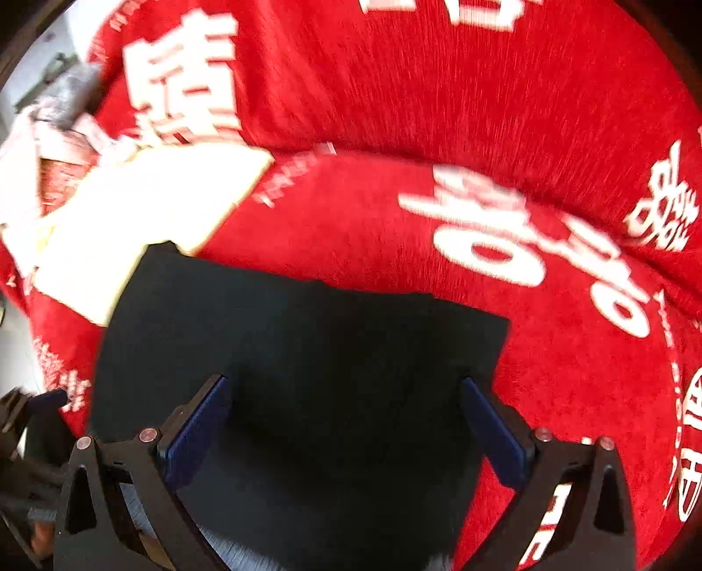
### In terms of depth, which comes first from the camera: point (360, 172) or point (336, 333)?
Point (336, 333)

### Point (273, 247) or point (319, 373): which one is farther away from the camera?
Point (273, 247)

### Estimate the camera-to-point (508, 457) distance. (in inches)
2.5 inches

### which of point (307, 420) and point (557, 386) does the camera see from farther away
Point (557, 386)

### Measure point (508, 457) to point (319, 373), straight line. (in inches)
3.5 inches

